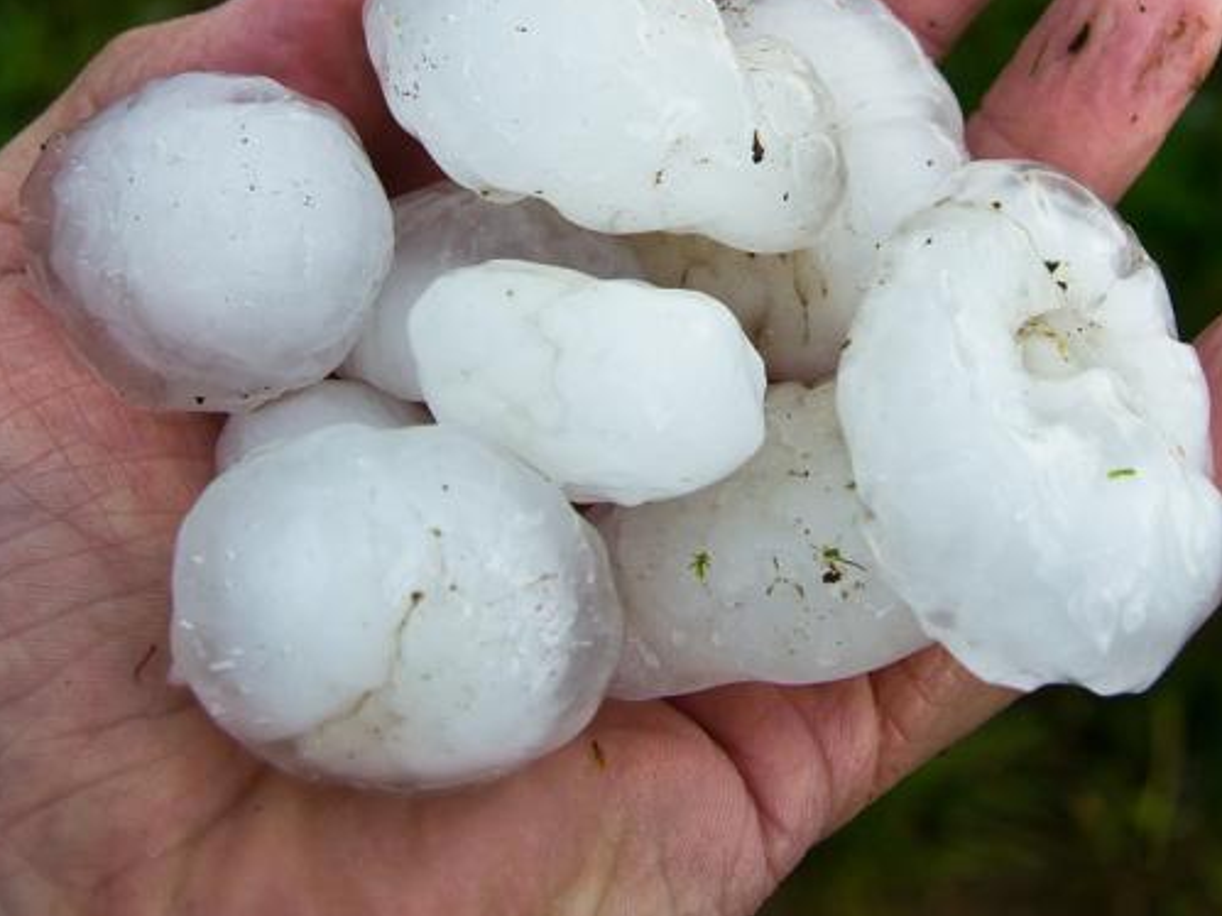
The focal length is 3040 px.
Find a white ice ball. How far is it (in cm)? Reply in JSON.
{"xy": [1034, 437], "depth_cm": 31.8}
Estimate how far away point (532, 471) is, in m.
0.326
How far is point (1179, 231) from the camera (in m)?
0.445
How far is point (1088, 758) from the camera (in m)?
0.430
